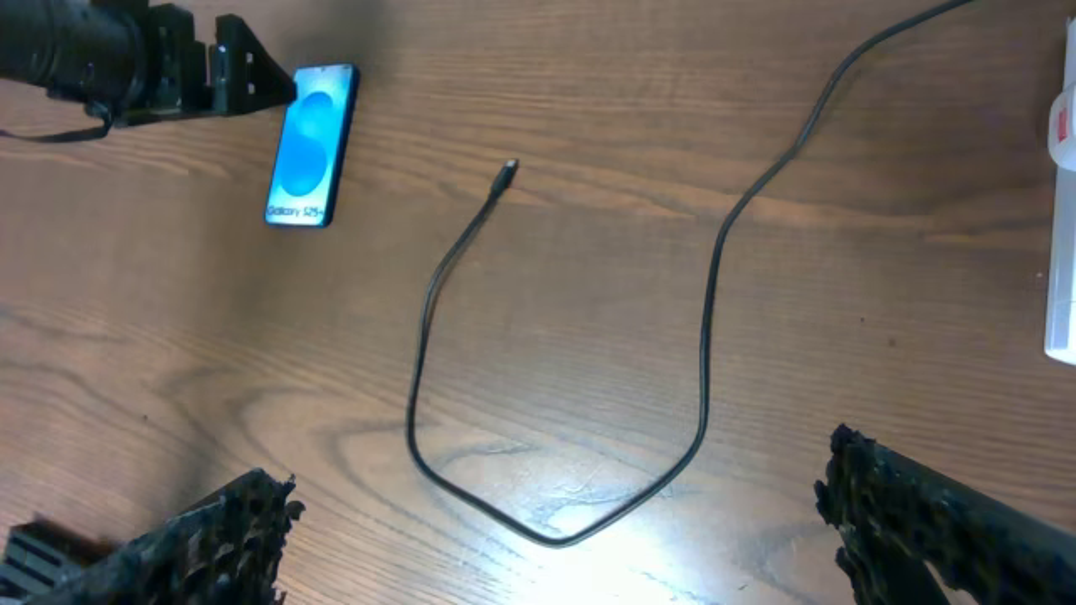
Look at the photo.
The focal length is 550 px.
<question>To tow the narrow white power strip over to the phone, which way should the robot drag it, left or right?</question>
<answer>left</answer>
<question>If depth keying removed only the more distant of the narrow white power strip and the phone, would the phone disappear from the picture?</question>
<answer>yes</answer>
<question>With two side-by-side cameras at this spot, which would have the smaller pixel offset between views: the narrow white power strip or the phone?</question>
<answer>the phone</answer>
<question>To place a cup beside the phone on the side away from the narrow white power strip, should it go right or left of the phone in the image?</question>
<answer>left</answer>
